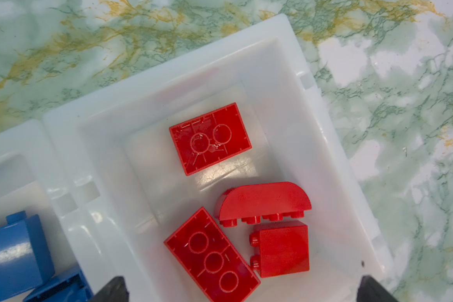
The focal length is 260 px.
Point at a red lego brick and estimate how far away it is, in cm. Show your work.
Pixel: (200, 245)
Edge pixels: (183, 224), (243, 300)
Size in pixels = √((243 − 183)² + (300 − 224)²) = 97 px
Physical size ≈ 6.3 cm
Distance from the camera = focal length × physical size ÷ size in pixels = 260 × 6.3 ÷ 97 = 16.9 cm
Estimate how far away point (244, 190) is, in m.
0.168
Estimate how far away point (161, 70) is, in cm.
11.8
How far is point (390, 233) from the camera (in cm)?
23.2
